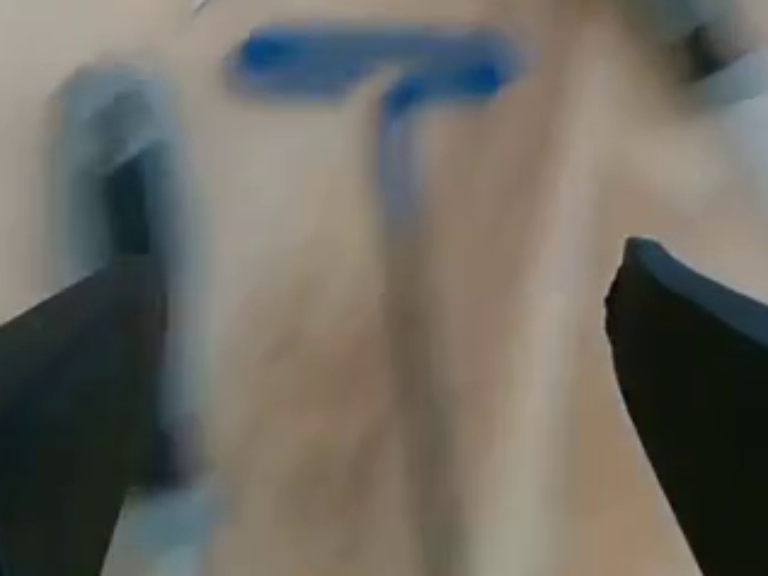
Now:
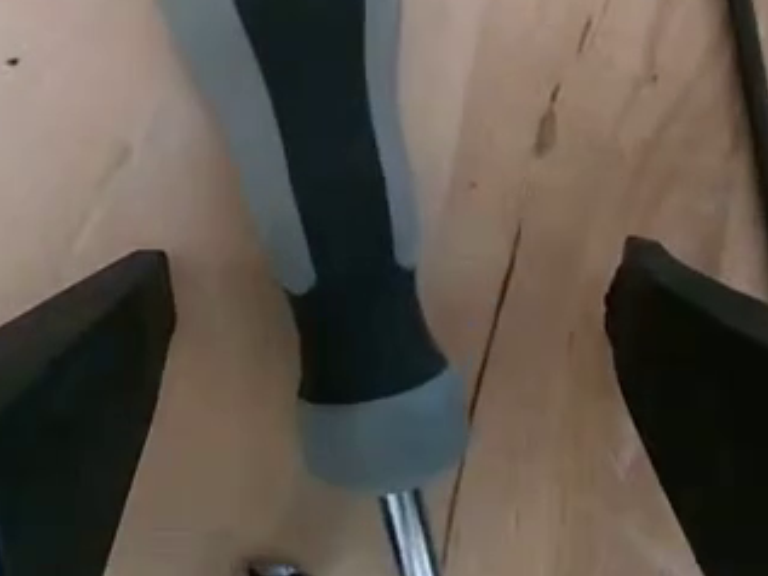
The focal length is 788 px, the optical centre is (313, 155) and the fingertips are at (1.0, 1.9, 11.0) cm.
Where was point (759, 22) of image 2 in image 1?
[419, 283]
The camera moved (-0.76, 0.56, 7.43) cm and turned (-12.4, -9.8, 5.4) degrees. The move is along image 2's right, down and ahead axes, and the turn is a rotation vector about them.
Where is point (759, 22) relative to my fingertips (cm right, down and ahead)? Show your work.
In image 1: (419, 283)
Lens distortion: small
Without the rotation = (419, 283) rotated by (12.4, 9.8, -5.4) degrees = (563, 95)
Shift in x = 563 − 759 = -196 px
Pixels from centre = 563 − 313 = 250 px
Depth = (focal length × move right − pixels from centre × move ahead) / shift = (788 × (-0.76) − 250 × 7.43) / (-196) = (-598.88 − 1857.5) / (-196) = -2456.38 / (-196) = 12.5 cm
Right of the camera = (x − centre x) × depth / focal length = (759 − 313) × 12.5 / 788 = 7.1 cm
Down from the camera = (y − centre y) × depth / focal length = (22 − 155) × 12.5 / 788 = -2.1 cm
From the fingertips = (right, down, depth) − fingertips = (7.1, -2.1, 12.5) − (1.0, 1.9, 11.0) = (6.1, -4.0, 1.5) cm
Between the fingers? no
